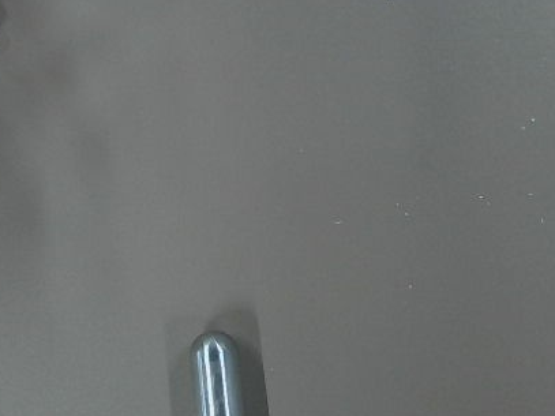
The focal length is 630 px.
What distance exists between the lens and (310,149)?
1.086ft

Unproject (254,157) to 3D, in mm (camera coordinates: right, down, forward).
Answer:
(-12, -26, 330)

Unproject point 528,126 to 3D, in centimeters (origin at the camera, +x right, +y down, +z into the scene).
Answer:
(13.0, -4.2, 33.5)

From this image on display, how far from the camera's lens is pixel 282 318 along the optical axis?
0.33 meters

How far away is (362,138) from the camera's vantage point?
33.2 centimetres

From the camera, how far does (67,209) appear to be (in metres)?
0.33

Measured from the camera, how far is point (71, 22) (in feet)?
1.08

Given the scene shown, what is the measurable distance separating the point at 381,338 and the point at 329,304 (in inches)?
1.23

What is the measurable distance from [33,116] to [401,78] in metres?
0.19

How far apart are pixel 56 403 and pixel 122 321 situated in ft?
0.17

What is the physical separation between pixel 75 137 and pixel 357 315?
173 mm

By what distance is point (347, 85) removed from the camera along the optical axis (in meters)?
0.33

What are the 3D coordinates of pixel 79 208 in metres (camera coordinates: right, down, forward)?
(-0.103, 0.000, 0.325)

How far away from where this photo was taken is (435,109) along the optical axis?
1.096 ft

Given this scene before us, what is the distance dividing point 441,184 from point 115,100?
175mm

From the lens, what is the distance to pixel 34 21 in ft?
1.08

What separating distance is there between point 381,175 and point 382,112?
33mm

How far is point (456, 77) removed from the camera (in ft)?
1.10
